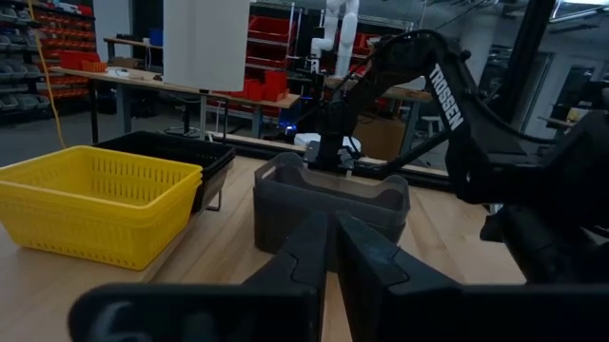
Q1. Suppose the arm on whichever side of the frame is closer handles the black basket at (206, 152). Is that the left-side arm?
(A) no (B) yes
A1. (B) yes

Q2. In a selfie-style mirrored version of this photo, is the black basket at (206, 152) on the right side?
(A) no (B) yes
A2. (B) yes

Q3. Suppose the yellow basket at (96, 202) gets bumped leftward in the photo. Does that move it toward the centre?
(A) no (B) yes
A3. (A) no

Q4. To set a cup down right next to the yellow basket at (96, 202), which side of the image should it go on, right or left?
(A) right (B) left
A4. (B) left

